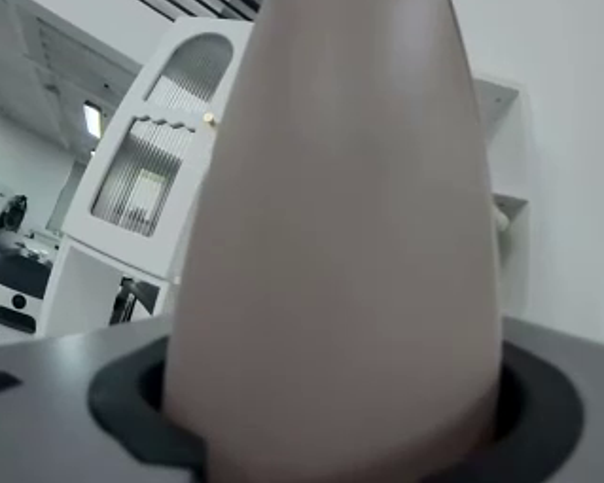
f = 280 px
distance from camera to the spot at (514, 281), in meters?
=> 0.509 m
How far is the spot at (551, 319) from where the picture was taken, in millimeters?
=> 527 mm
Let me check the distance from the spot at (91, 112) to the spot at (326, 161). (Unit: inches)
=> 143.1 in
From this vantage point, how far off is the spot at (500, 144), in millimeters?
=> 623 mm
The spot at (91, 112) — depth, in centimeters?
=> 256.7 cm
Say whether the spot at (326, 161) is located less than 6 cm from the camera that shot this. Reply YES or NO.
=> NO
